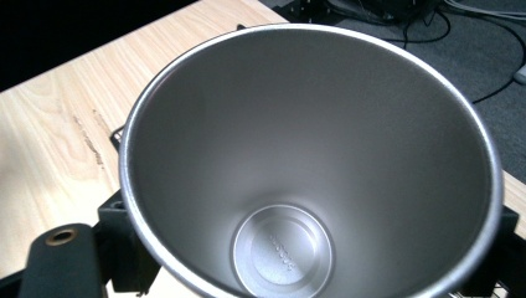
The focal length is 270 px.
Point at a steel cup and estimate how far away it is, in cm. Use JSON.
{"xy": [309, 162], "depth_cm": 11.7}
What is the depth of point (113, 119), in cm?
34.4
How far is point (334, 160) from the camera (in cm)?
10.5
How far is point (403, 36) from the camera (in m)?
1.377
